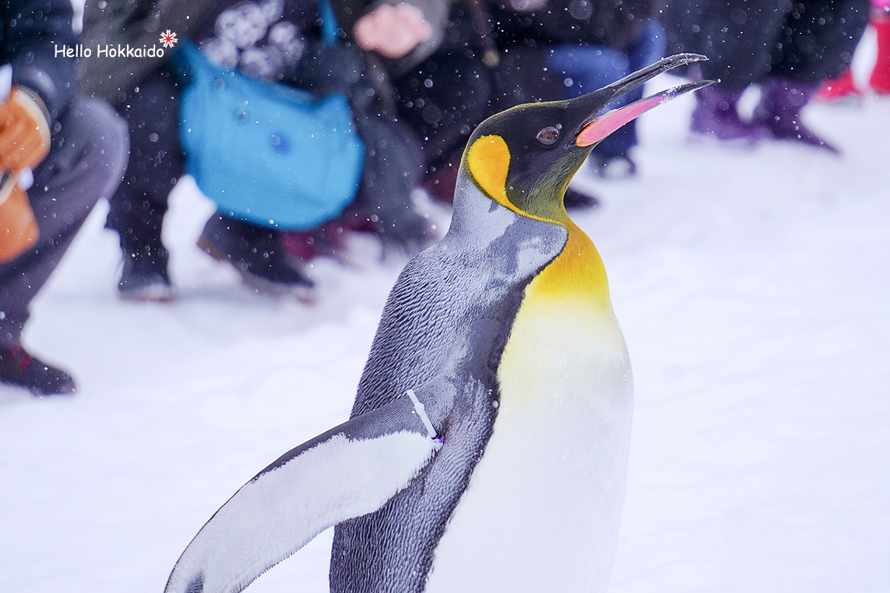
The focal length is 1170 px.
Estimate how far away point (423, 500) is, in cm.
112.9
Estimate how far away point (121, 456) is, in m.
1.527
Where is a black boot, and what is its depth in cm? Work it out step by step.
Position in the image: (254, 256)
Edge pixels: (206, 224), (311, 295)
Size in the image = sqrt((311 - 206)^2 + (295 - 224)^2) = 127 px
Actual size: about 20.9 cm
Distance from the camera = focal length * actual size / size in the image = 1170 * 20.9 / 127 = 192.5 cm
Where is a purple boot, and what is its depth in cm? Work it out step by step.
Position in the image: (787, 111)
Edge pixels: (764, 79), (835, 153)
Size in the image = sqrt((835 - 764)^2 + (153 - 79)^2) = 103 px
Actual size: about 24.1 cm
Distance from the camera = focal length * actual size / size in the image = 1170 * 24.1 / 103 = 273.8 cm
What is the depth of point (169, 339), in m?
1.819
